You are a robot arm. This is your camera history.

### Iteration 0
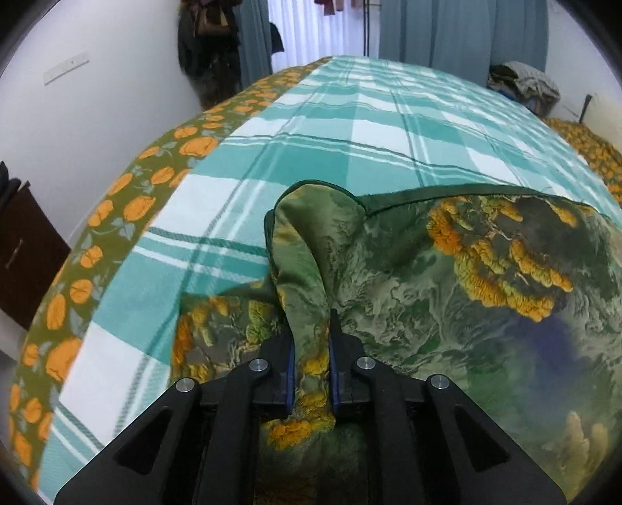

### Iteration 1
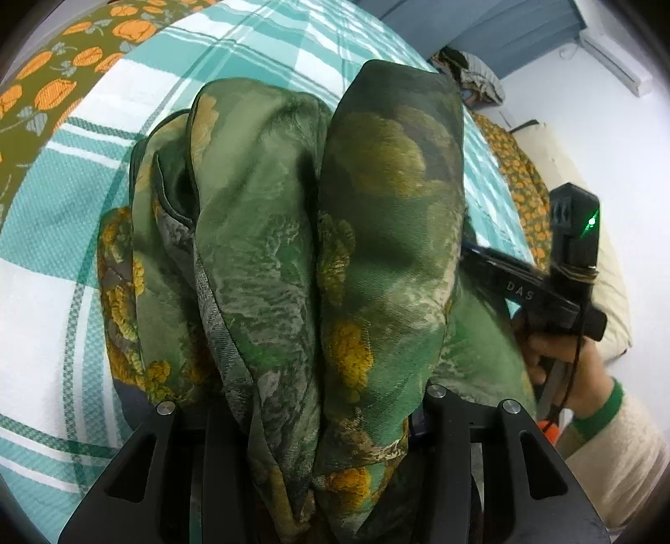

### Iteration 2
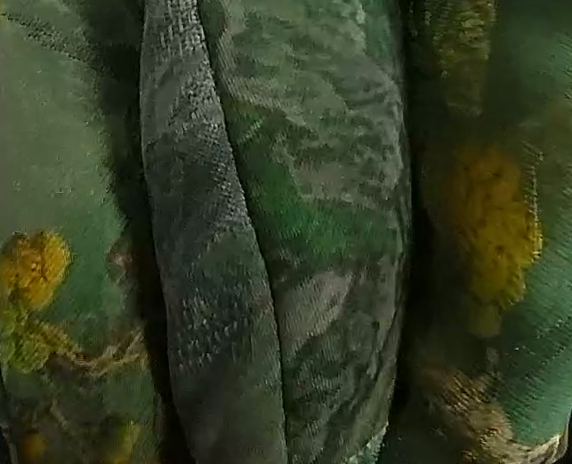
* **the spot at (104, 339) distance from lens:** 0.061 meters
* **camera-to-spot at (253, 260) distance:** 0.055 meters
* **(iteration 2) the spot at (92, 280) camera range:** 0.060 meters
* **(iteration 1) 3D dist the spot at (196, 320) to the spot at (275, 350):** 0.053 meters
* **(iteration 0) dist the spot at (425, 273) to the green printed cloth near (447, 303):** 0.022 meters
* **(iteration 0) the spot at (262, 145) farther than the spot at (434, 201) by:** 0.105 meters
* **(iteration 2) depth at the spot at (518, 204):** 0.056 meters
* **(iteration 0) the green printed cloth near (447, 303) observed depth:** 0.117 meters
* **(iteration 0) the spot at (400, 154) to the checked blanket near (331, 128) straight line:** 0.102 meters
